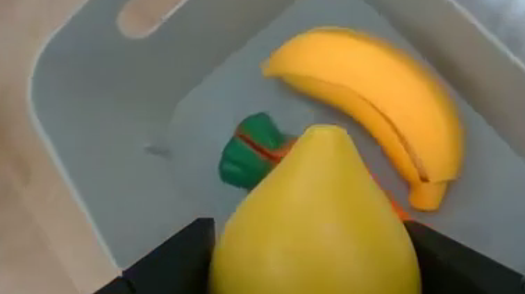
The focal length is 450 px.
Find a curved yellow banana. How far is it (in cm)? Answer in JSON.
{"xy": [374, 100], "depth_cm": 16.7}
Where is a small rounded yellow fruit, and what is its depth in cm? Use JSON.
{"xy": [311, 232], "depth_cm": 8.0}
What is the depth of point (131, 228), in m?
0.159
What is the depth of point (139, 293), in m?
0.069
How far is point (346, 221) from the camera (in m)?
0.081
